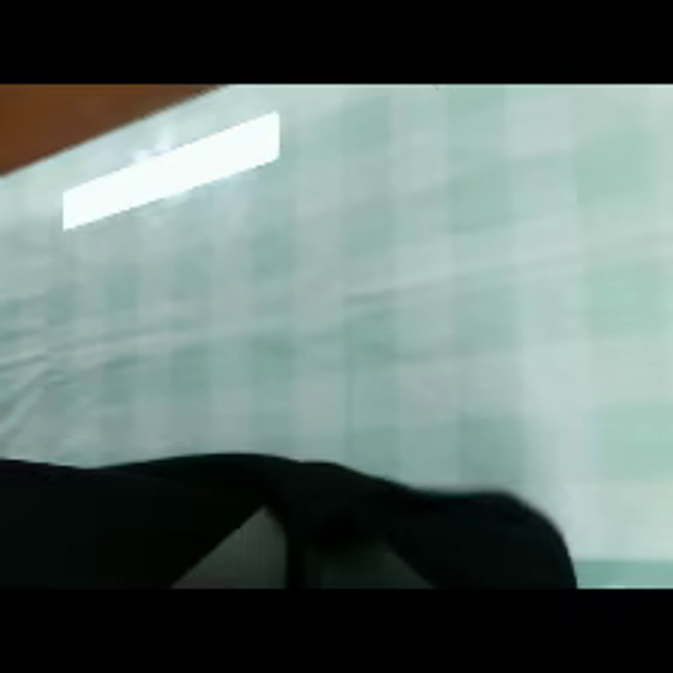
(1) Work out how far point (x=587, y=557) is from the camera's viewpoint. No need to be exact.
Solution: approximately 36 cm
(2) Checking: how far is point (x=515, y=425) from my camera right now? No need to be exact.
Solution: approximately 40 cm
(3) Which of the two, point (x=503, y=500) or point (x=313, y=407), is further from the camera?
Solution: point (x=313, y=407)
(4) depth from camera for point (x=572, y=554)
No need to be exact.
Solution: approximately 37 cm
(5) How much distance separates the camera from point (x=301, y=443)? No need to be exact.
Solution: approximately 47 cm
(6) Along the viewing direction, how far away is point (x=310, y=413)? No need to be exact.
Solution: approximately 47 cm
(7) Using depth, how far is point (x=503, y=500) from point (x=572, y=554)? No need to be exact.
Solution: approximately 5 cm
